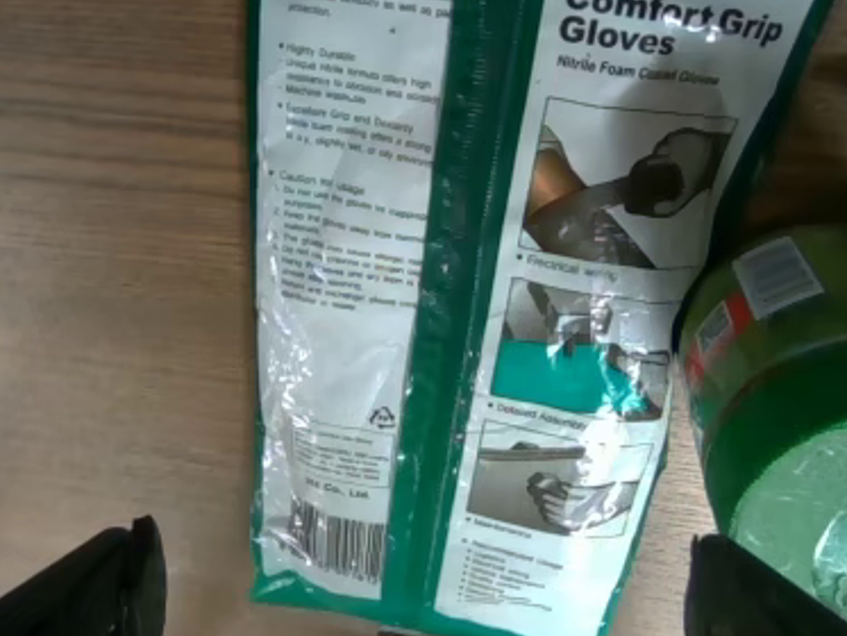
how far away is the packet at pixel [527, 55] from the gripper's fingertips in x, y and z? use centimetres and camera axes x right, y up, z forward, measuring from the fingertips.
(2.9, 9.4, 7.9)
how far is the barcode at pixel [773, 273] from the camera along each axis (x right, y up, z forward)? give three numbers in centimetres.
(8.6, 0.7, 17.2)
